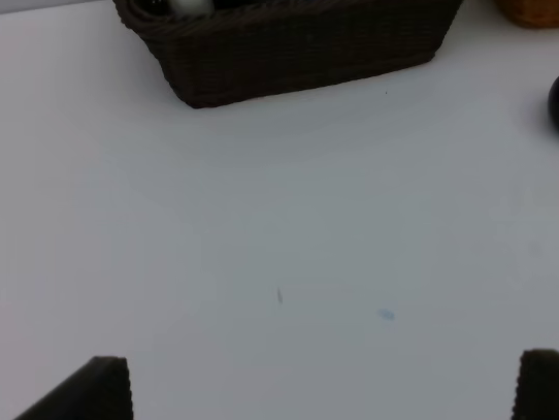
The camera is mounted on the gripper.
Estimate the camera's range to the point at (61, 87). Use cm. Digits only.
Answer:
54.3
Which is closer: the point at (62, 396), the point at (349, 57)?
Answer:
point at (62, 396)
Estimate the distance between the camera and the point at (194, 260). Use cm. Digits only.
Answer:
43.5
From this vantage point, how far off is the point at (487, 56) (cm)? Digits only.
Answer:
56.4
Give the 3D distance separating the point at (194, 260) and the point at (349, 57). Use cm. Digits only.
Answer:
21.3
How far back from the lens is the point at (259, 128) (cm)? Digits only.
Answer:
51.2
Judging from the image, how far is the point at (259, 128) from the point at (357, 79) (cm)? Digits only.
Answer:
10.2
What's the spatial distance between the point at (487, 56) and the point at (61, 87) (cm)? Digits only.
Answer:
37.4
